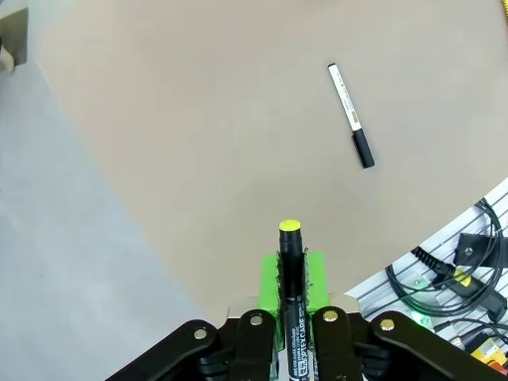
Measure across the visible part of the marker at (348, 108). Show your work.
Real span ≈ 13.7 cm
Edges: (332, 63), (369, 166)
Apparent span = sqrt((369 - 332)^2 + (166 - 63)^2) = 109 px
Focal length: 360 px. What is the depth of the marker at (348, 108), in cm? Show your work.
Distance from the camera = focal length * real span / apparent span = 360 * 13.7 / 109 = 45.2 cm
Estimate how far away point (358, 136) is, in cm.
43.9
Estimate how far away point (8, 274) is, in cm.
155.1
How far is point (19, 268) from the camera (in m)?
1.532
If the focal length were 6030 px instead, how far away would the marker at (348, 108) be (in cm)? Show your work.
Distance from the camera = focal length * real span / apparent span = 6030 * 13.7 / 109 = 757.9 cm
